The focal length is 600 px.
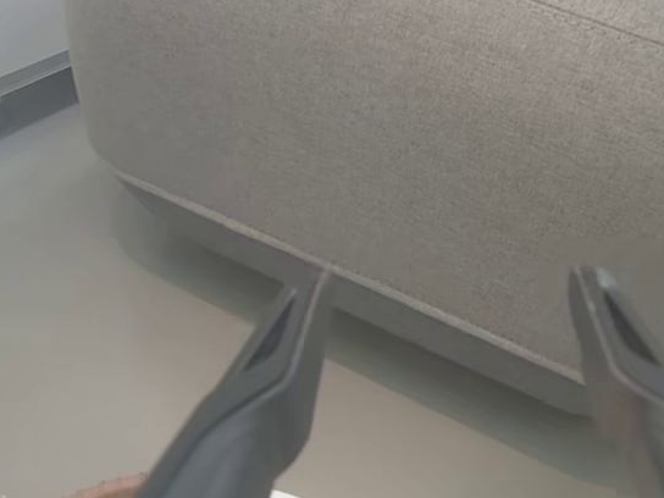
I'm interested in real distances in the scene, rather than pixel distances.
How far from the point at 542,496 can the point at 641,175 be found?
25.9cm

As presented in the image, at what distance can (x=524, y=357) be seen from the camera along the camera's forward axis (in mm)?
367

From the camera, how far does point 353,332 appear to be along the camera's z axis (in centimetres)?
51.6

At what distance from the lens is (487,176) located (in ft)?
1.009

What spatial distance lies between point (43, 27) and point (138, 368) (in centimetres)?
41.7

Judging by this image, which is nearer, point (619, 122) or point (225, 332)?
point (619, 122)

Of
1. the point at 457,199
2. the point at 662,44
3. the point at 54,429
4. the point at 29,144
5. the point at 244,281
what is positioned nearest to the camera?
the point at 662,44

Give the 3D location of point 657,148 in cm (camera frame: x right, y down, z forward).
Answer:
(15.0, -4.6, 25.6)

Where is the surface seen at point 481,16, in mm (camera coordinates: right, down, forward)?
(72, -114, 280)

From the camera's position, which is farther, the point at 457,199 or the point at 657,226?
the point at 457,199

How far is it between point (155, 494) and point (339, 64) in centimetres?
28.4

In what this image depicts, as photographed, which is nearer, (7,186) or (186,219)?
(186,219)

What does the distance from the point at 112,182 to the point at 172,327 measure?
0.200m

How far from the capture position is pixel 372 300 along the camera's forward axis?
425 mm

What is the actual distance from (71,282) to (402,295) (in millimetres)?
297

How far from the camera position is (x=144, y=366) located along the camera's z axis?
491 mm

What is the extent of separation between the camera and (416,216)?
0.349 metres

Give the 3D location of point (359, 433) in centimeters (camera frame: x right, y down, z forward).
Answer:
(2.1, 13.4, 45.3)

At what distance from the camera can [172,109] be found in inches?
16.22

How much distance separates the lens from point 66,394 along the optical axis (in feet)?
1.551

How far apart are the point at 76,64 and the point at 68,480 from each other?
277 millimetres

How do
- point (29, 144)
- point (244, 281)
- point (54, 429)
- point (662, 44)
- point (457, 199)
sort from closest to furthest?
1. point (662, 44)
2. point (457, 199)
3. point (54, 429)
4. point (244, 281)
5. point (29, 144)

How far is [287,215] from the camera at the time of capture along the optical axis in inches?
16.17
